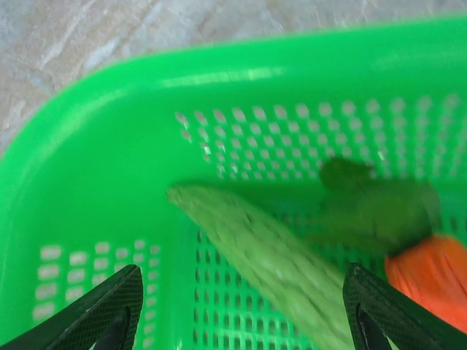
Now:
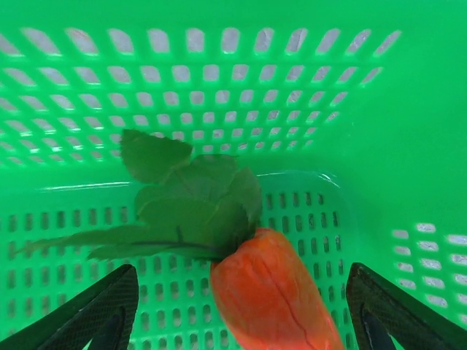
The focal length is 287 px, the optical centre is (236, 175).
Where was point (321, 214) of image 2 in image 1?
out of view
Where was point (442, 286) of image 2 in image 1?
out of view
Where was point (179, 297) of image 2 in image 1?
hidden
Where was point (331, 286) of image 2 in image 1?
out of view
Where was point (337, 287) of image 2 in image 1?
out of view
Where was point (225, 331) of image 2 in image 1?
hidden
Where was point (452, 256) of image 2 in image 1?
out of view
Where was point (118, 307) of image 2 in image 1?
on the gripper
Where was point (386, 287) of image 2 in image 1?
on the gripper
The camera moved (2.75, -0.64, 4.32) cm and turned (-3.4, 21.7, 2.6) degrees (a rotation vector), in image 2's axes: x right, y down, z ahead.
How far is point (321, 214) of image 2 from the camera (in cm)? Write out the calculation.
Match in image 1: out of view, so can't triangulate
Depth by eye ≈ 14.0 cm
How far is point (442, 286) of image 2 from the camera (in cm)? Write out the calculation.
Match in image 1: out of view, so can't triangulate
Depth by eye ≈ 10.6 cm
